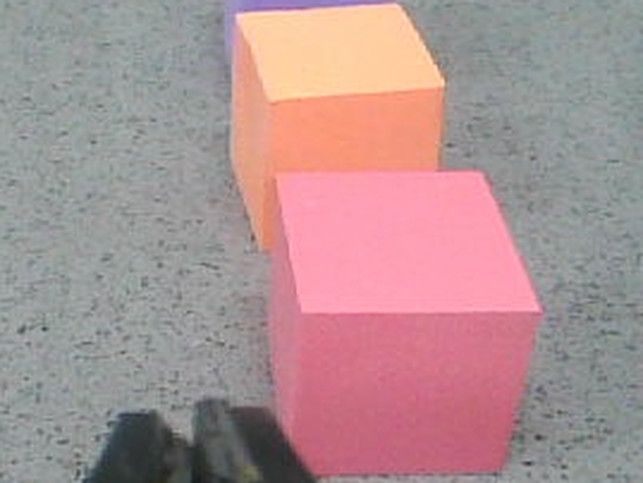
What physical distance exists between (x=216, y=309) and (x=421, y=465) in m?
0.088

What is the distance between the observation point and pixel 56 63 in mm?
496

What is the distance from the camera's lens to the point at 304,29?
0.403 m

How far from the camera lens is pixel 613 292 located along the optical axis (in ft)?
1.316

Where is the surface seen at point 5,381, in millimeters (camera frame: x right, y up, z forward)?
(-94, -42, 344)

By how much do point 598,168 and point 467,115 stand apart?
0.056 m

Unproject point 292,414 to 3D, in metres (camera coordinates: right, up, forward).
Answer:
(-0.008, -0.046, 0.315)

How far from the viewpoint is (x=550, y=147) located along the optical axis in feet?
1.544

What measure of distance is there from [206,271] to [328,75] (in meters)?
0.077

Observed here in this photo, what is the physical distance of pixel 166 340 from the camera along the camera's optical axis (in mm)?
364

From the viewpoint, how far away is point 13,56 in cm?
49.9

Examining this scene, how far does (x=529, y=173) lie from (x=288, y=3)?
0.370 ft

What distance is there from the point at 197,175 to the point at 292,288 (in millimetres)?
143

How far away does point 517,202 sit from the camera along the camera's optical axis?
439 millimetres

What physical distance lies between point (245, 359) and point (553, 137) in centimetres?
18.0

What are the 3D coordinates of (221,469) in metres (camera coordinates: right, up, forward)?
(-0.009, -0.020, 0.104)

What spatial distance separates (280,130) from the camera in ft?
1.221

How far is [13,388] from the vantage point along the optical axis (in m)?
0.341
